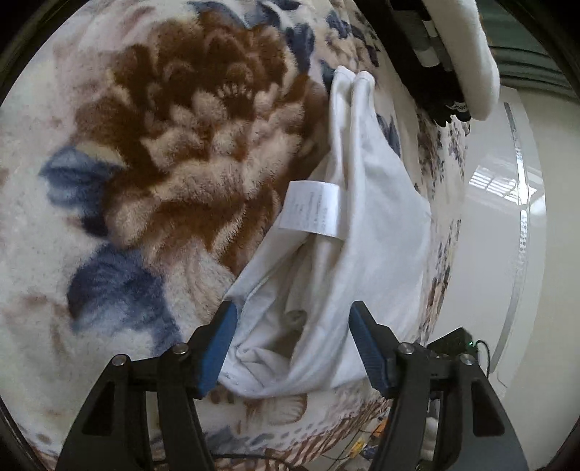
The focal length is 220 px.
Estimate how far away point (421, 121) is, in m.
0.291
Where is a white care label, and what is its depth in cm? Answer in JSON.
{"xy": [311, 210], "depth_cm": 10.9}
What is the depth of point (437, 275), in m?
0.492
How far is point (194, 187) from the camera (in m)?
0.090
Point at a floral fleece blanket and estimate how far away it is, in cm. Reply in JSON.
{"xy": [174, 153], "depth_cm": 7.9}
